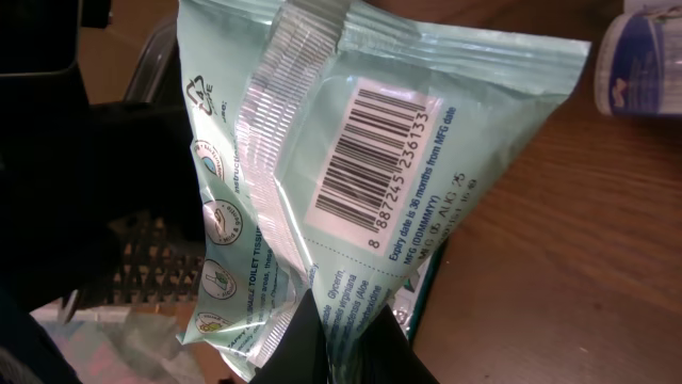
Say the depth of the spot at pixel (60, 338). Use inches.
30.5 inches
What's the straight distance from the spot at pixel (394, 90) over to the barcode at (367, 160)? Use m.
0.013 meters
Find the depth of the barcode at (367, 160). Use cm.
6.3 centimeters
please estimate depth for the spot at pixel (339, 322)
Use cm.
7.1 centimeters
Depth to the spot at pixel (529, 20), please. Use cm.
37.7 centimeters
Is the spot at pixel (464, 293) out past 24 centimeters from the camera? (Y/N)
Y
